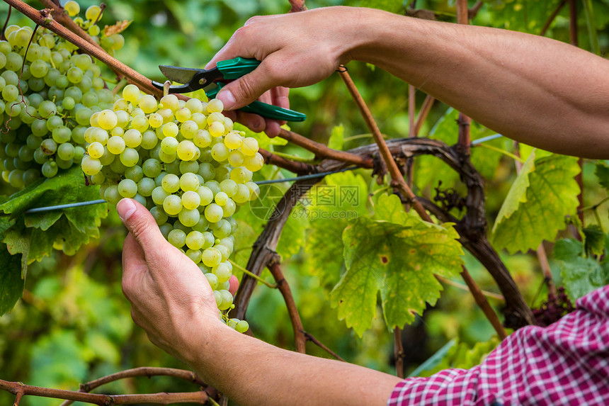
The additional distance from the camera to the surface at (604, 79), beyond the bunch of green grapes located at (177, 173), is 9 centimetres.
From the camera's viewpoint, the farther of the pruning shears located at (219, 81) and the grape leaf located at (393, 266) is the grape leaf.
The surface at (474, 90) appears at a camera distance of 62 centimetres.
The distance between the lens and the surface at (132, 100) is 52 centimetres.
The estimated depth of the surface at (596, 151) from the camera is 62 centimetres.
